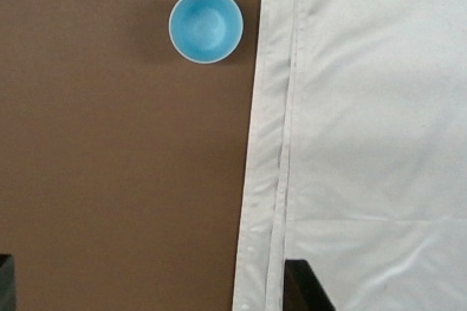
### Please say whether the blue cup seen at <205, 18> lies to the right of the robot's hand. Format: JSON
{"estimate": true}

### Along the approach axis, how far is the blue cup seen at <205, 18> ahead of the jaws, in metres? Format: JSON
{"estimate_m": 0.398}

